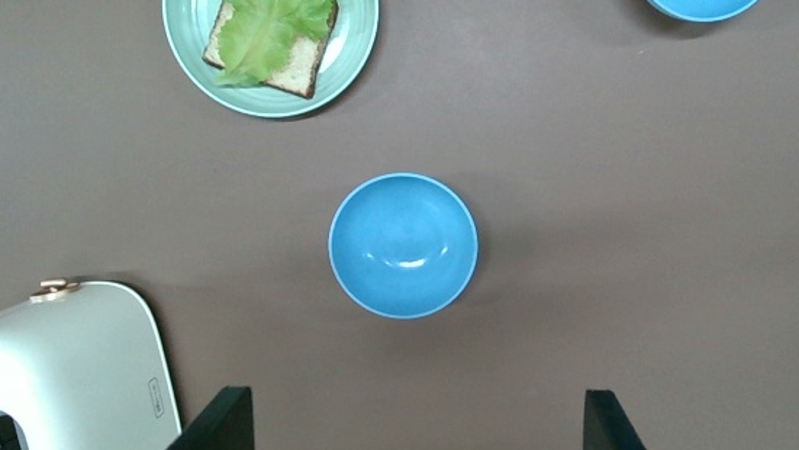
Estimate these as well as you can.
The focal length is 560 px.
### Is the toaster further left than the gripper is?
yep

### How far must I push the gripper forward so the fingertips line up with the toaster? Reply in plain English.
Roughly 26.6 centimeters ahead of the tips.

